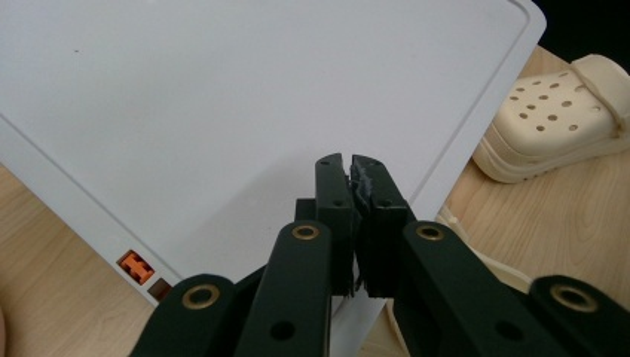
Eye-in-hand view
How far does the lid at column 223, row 95 lie from the point of view of this shot, in cm? No need to be exact. Write numbers in words.
Twelve centimetres.

How far does the spot at column 439, row 63 lie from the point of view of this shot, in cm? No need to be exact. Write numbers in words.
Fifteen centimetres.

How far does the spot at column 611, row 113 lie from the point of view of this shot, in cm? No need to be exact. Write numbers in words.
Thirty-one centimetres.

How far does the spot at column 361, row 304 lie from the point of view of this shot, in cm? No need to be exact. Write numbers in words.
Nine centimetres.

How far does the spot at column 489, row 45 lie from the point of view of this shot, in cm? No need to be exact. Write numbers in words.
Seventeen centimetres.

How far does the spot at column 179, row 219 lie from the point of view of this shot, in cm? No need to be exact. Write numbers in words.
Ten centimetres.

I'd like the distance from the camera to the spot at column 14, row 127. Use cm. No need to be exact. Write numbers in words.
Ten centimetres.

